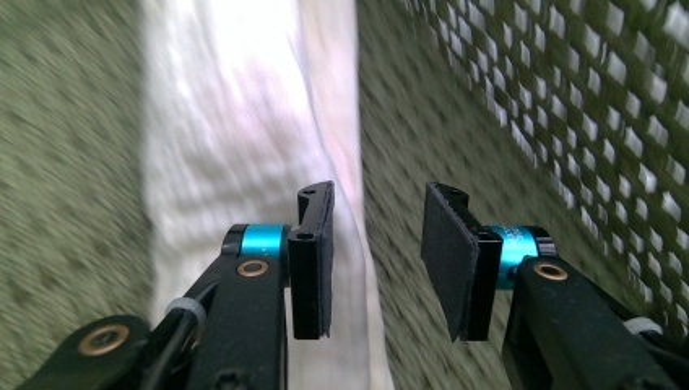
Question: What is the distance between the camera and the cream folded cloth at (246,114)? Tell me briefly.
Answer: Looking through the camera, the cream folded cloth at (246,114) is about 15.7cm away.

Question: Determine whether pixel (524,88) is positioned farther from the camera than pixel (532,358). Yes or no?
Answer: Yes.

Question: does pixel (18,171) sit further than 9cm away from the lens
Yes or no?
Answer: Yes.

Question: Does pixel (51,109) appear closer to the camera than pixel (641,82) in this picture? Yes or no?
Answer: No.

